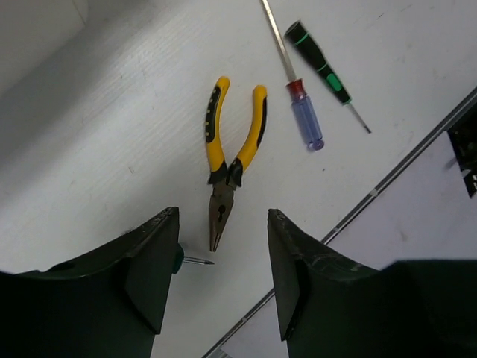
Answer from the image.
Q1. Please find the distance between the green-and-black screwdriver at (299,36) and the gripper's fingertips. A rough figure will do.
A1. About 205mm straight-line.

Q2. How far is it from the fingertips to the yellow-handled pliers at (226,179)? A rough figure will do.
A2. roughly 131mm

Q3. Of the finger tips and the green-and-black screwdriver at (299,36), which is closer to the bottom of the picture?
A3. The finger tips are closer to the bottom edge than the green-and-black screwdriver at (299,36).

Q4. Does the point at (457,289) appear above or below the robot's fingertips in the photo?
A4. In the photo, the point at (457,289) is below the robot's fingertips.

